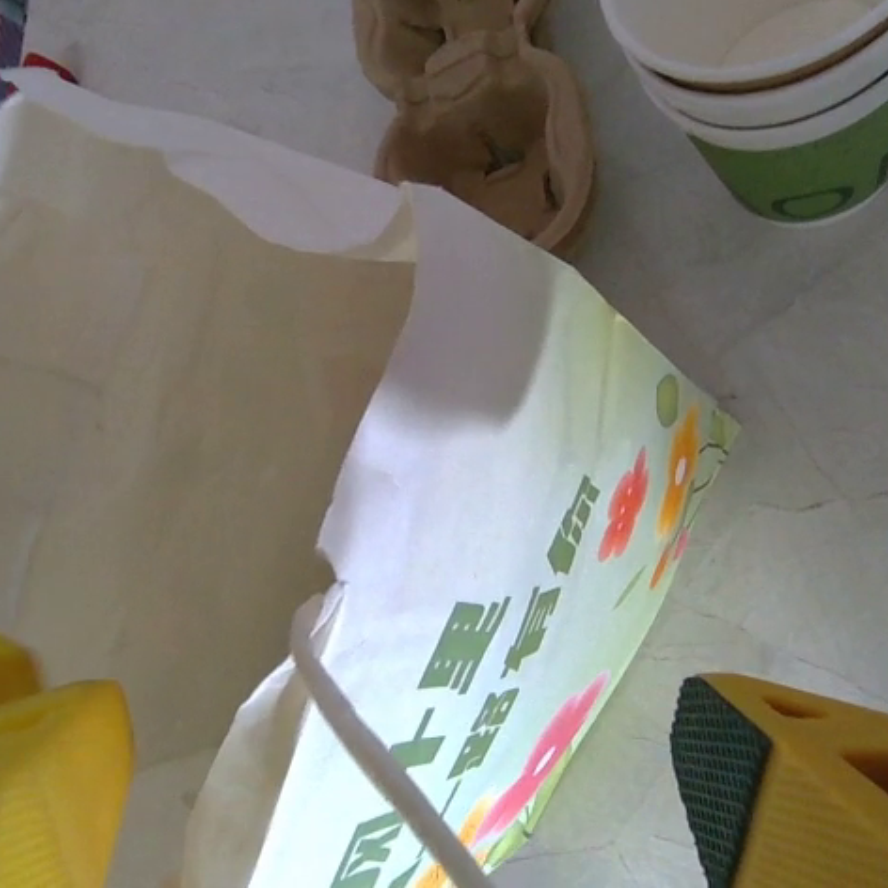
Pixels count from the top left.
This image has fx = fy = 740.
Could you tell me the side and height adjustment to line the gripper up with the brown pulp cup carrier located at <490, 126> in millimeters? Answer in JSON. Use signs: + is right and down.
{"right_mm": 44, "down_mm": -51}
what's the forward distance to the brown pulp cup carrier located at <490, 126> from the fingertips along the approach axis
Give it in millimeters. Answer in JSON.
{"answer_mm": 313}
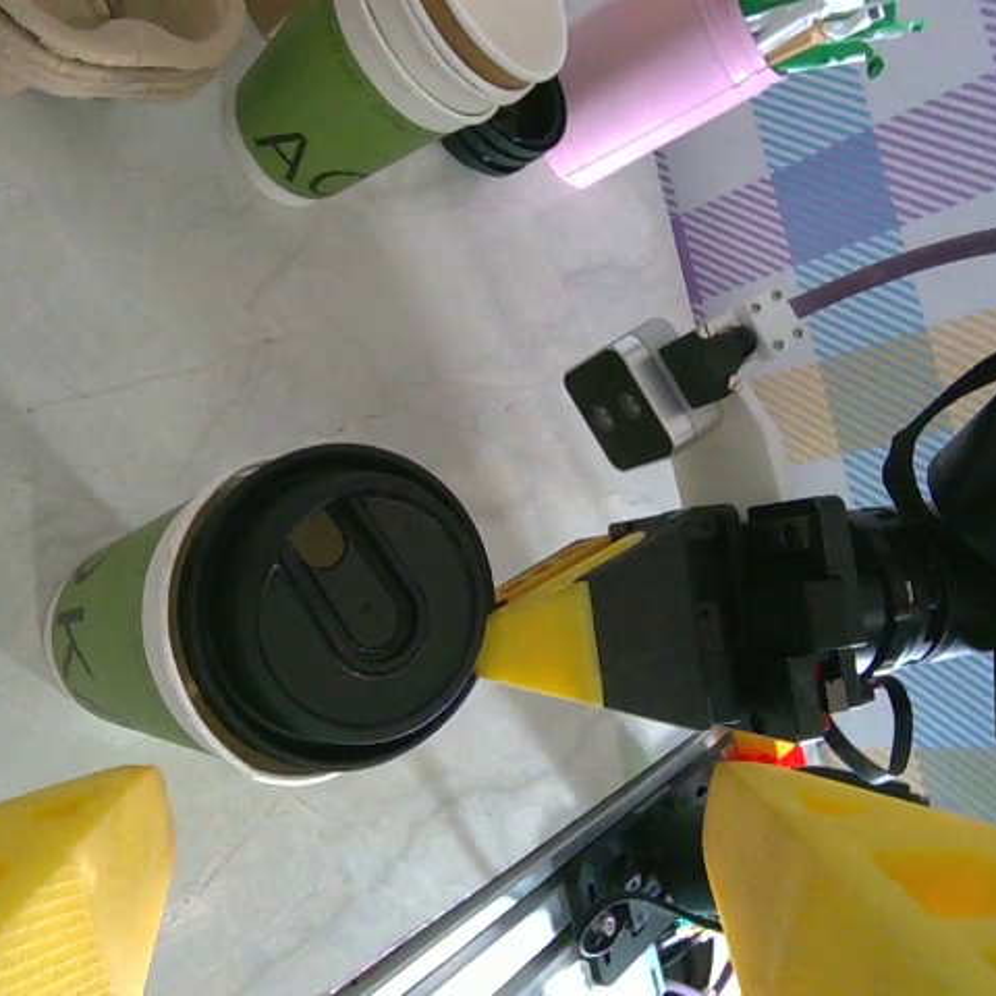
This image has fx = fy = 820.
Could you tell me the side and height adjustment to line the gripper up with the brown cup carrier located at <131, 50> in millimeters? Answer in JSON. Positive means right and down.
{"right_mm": -102, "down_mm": -89}
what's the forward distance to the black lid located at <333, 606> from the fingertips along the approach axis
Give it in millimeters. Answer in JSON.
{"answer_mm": 105}
